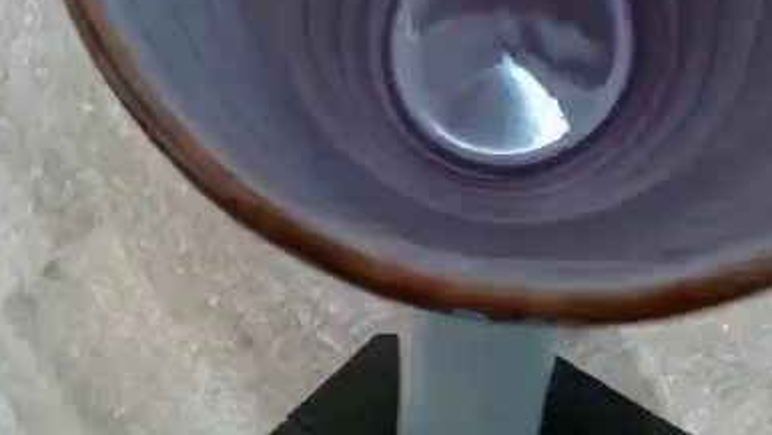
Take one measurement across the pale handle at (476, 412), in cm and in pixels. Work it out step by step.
Actual size ≈ 1.9 cm
Opposite edges: (399, 400), (540, 422)
Size in pixels = √((540 - 399)² + (422 - 400)²) = 143 px
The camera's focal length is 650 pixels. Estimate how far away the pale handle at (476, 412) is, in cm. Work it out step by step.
Depth = focal length × actual size / size in pixels = 650 × 1.9 / 143 = 8.6 cm
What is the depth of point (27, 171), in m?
0.165
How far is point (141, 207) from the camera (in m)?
0.161
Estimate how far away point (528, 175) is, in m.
0.140
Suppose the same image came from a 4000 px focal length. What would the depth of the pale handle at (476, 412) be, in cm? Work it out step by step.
Depth = focal length × actual size / size in pixels = 4000 × 1.9 / 143 = 53.1 cm
